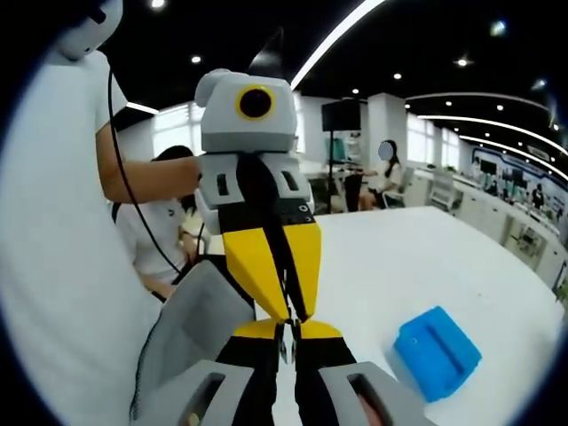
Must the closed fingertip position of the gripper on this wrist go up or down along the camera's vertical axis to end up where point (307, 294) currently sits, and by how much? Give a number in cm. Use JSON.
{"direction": "up", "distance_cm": 3.2}

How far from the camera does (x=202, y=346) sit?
0.217 metres

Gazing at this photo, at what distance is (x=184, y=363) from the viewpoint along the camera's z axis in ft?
0.556

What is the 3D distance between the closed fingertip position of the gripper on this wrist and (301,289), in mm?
57

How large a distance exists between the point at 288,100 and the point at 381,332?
0.389 m

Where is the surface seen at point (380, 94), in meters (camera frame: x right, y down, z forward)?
(2.092, -2.970, 2.988)

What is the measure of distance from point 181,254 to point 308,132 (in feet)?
14.542

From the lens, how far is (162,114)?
11.227ft

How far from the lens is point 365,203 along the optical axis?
6.999ft

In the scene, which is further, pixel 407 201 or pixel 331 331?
pixel 407 201

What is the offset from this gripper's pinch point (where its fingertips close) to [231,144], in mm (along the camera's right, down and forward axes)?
(-47, -128, 7)

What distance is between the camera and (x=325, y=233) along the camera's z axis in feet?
2.234

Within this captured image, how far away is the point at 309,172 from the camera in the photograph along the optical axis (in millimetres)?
2217

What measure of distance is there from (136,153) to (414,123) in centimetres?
772.9

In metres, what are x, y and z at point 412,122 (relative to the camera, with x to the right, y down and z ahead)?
(3.486, -2.937, 3.695)

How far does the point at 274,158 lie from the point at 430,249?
26.27 inches

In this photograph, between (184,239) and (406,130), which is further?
(406,130)

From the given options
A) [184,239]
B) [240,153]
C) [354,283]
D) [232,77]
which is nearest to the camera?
[232,77]

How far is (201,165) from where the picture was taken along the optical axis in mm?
125

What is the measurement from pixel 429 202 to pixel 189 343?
3326mm

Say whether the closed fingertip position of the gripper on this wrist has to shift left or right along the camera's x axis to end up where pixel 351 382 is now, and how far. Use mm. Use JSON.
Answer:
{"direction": "right", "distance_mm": 19}

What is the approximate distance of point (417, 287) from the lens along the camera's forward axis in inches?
14.91

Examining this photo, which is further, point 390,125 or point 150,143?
point 150,143

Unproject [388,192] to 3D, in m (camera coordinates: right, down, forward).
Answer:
(1.286, -0.454, 2.085)

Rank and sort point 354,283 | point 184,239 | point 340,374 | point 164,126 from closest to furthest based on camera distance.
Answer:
point 340,374 → point 354,283 → point 184,239 → point 164,126

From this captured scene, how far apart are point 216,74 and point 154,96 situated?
4882 mm

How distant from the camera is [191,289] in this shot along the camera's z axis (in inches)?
10.05
